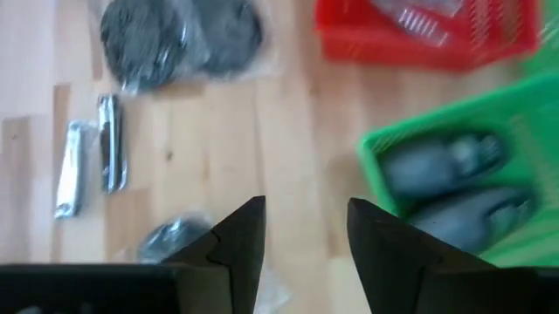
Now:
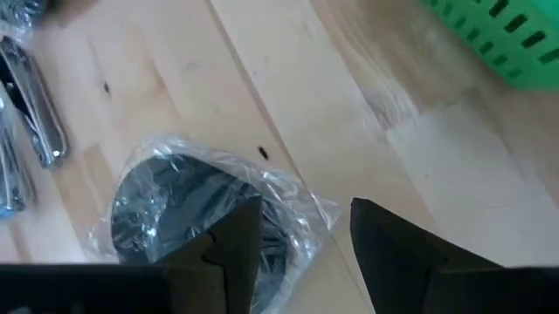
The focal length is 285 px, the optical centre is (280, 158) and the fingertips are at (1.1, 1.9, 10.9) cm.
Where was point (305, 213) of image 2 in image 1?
[269, 289]
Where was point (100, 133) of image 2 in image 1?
[153, 184]
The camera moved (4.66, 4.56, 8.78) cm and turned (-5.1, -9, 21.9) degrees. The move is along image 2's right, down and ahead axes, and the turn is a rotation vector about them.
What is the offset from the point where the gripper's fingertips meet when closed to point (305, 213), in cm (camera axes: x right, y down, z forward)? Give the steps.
Same point in image 1: (269, 289)
Lens distortion: small
Without the rotation = (269, 289) rotated by (5.1, 9, -21.9) degrees = (357, 249)
Disparity in x = 357 − 305 = 52 px
Pixels from centre = 357 − 280 = 77 px
Depth = (focal length × move right − pixels from centre × move ahead) / disparity = (285 × 4.66 − 77 × 8.78) / 52 = (1328.1 − 676.06) / 52 = 652.04 / 52 = 12.5 cm
Right of the camera = (x − centre x) × depth / focal length = (305 − 280) × 12.5 / 285 = 1.1 cm
Down from the camera = (y − centre y) × depth / focal length = (213 − 158) × 12.5 / 285 = 2.4 cm
From the fingertips = (right, down, depth) − fingertips = (1.1, 2.4, 12.5) − (1.1, 1.9, 10.9) = (0.0, 0.5, 1.6) cm
Between the fingers? maybe
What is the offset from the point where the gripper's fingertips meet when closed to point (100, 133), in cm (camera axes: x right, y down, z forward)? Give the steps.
Same point in image 1: (153, 184)
Lens distortion: small
Without the rotation = (153, 184) rotated by (5.1, 9, -21.9) degrees = (216, 193)
Disparity in x = 216 − 100 = 116 px
Pixels from centre = 216 − 280 = -64 px
Depth = (focal length × move right − pixels from centre × move ahead) / disparity = (285 × 4.66 − (-64) × 8.78) / 116 = (1328.1 − (-561.92)) / 116 = 1890.02 / 116 = 16.3 cm
Right of the camera = (x − centre x) × depth / focal length = (100 − 280) × 16.3 / 285 = -10.3 cm
Down from the camera = (y − centre y) × depth / focal length = (133 − 158) × 16.3 / 285 = -1.4 cm
From the fingertips = (right, down, depth) − fingertips = (-10.3, -1.4, 16.3) − (1.1, 1.9, 10.9) = (-11.4, -3.3, 5.4) cm
Between the fingers? no
